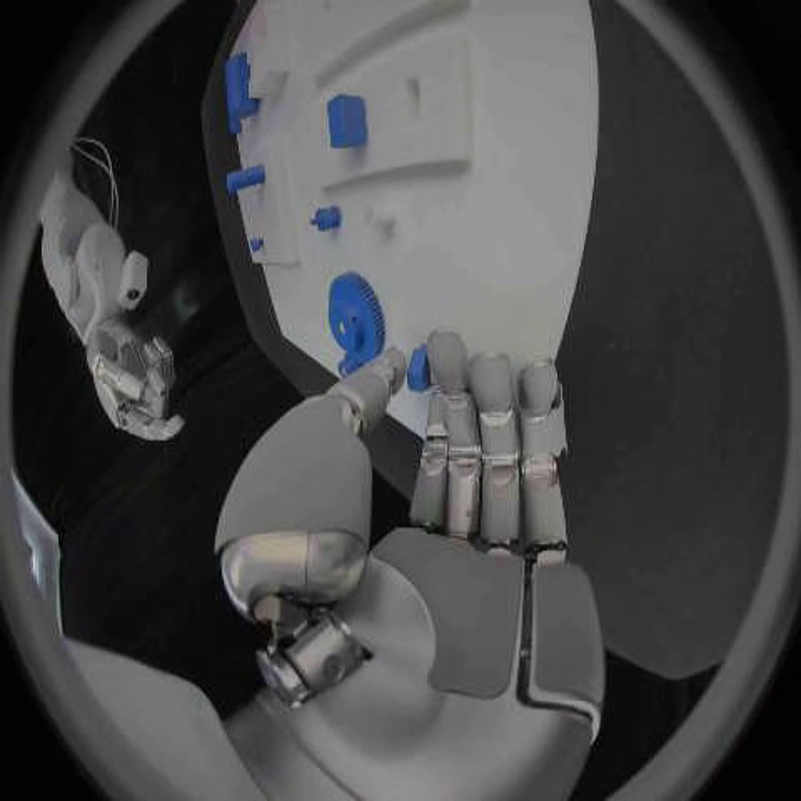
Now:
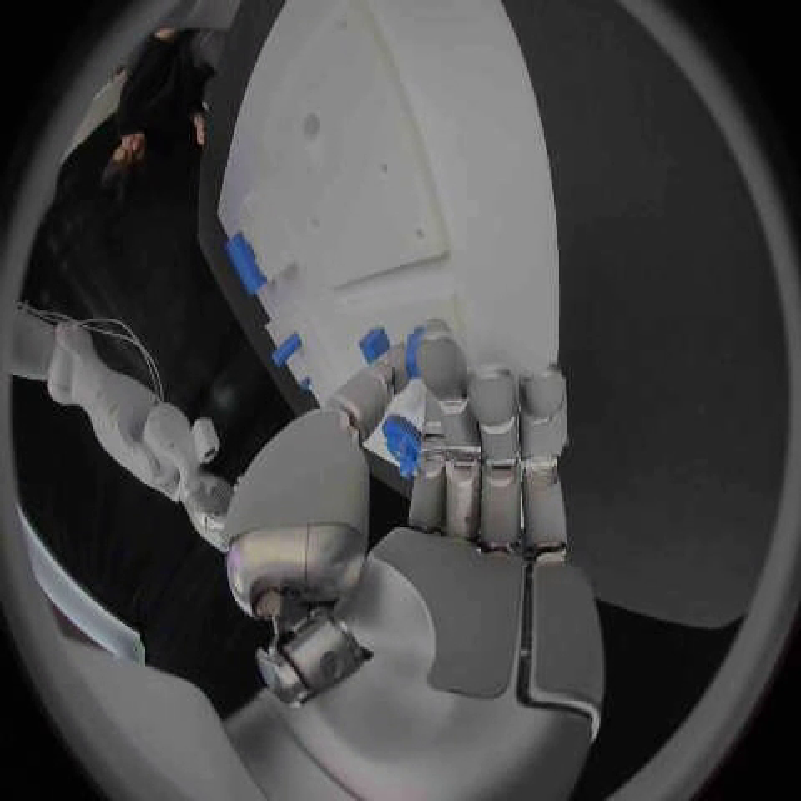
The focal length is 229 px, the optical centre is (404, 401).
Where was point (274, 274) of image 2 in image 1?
[263, 82]
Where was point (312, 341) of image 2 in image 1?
[277, 172]
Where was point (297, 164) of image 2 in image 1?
out of view
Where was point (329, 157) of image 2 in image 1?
out of view
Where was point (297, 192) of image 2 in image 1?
out of view
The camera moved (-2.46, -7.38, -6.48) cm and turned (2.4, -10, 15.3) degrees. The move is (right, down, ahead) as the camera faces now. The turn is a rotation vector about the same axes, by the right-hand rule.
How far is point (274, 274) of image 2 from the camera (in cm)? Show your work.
Same point in image 1: (263, 82)
Lens distortion: too large to triangulate
Estimated depth ≈ 18.8 cm
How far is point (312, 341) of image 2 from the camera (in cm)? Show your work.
Same point in image 1: (277, 172)
Lens distortion: too large to triangulate
Estimated depth ≈ 24.0 cm
